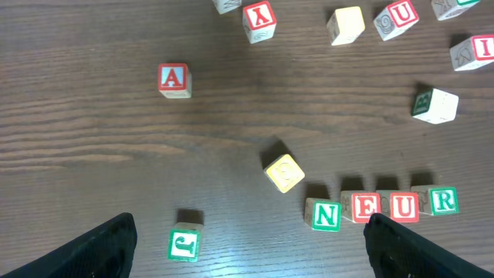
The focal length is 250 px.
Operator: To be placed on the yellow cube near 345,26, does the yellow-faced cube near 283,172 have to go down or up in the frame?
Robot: up
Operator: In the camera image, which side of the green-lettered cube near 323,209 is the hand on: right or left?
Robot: left
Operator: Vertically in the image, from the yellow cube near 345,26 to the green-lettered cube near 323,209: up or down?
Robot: down
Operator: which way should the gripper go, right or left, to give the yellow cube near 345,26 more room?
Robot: left
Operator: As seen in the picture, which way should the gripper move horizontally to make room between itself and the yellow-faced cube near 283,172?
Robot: left
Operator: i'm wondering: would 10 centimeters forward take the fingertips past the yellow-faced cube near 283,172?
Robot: No
